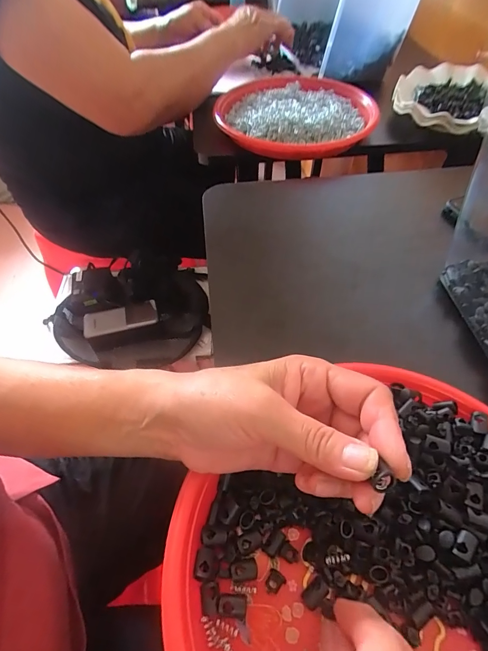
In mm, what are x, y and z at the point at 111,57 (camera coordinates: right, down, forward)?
(-179, -363, 490)

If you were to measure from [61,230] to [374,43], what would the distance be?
2.224 ft

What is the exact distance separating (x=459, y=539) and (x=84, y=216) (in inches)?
27.58

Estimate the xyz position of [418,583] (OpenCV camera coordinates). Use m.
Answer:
(0.097, 0.143, 0.201)

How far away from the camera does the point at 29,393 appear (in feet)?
0.85

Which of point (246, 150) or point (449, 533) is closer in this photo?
point (449, 533)

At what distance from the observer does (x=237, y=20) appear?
611 millimetres

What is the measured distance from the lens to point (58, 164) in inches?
23.72

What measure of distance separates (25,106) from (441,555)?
714 mm

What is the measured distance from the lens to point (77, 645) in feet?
0.95

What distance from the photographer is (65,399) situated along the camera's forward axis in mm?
246

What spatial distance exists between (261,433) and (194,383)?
0.05 meters

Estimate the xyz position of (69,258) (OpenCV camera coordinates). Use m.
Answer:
(-0.410, -0.159, 0.851)

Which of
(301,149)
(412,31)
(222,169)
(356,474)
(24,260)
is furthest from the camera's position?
(24,260)

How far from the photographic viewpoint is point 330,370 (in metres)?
0.20

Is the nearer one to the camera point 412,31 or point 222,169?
point 222,169

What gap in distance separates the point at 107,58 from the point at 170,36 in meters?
0.29

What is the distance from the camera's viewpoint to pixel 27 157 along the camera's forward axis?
0.60m

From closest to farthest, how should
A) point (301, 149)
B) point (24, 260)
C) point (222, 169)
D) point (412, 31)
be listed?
point (301, 149) < point (222, 169) < point (412, 31) < point (24, 260)

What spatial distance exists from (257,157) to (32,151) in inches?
14.48

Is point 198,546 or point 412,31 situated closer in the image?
point 198,546

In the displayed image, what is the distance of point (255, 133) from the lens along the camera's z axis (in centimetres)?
50.4

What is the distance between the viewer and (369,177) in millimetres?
468
